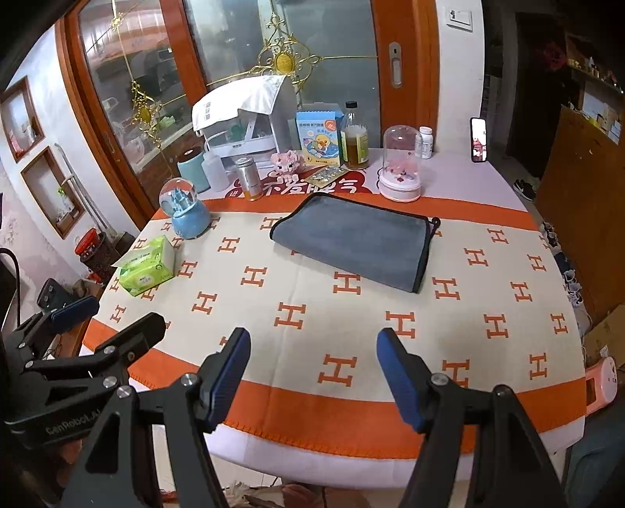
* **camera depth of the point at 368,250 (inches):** 16.6
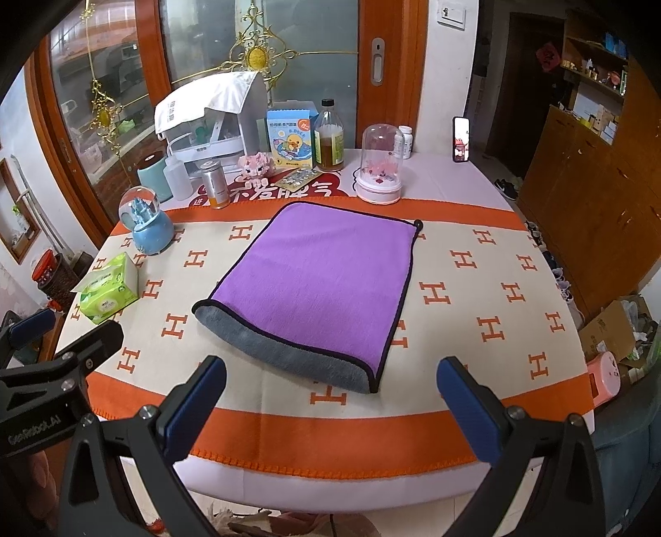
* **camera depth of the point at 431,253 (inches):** 17.7
